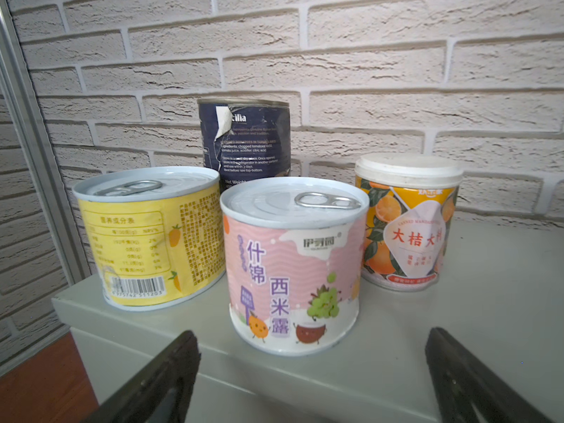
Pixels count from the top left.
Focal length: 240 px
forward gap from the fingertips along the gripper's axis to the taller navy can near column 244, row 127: 11.8 cm
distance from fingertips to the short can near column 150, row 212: 9.6 cm
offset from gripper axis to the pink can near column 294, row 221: Left 0.6 cm, then up 4.1 cm
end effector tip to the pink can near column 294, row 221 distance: 4.5 cm
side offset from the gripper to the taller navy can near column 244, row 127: Left 4.6 cm
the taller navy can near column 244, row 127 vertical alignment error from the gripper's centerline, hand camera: Up 5.8 cm
